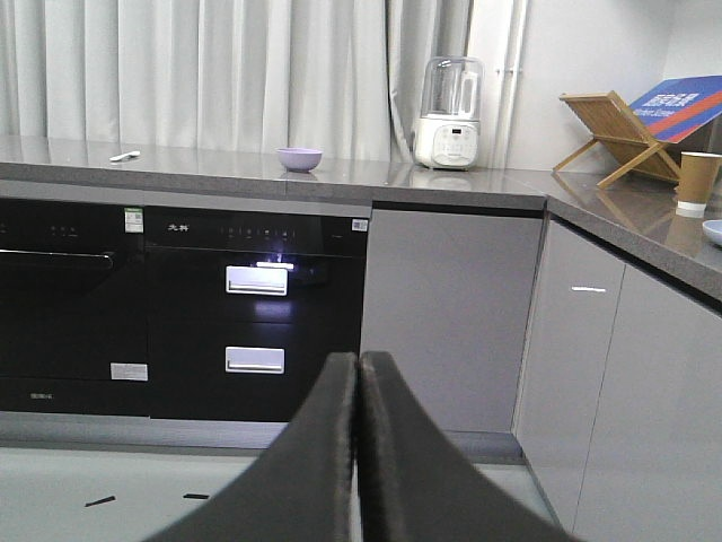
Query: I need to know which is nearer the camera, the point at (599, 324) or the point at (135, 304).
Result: That would be the point at (599, 324).
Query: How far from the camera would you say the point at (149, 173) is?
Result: Estimated at 1.43 m.
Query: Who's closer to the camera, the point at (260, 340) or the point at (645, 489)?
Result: The closer one is the point at (645, 489).
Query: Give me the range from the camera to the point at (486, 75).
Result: It's 1.83 m away.
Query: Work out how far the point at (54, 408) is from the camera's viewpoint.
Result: Looks like 1.62 m.
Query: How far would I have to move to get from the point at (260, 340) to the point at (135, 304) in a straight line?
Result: It's about 0.35 m.
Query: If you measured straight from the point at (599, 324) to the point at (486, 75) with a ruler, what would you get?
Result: Approximately 0.99 m.
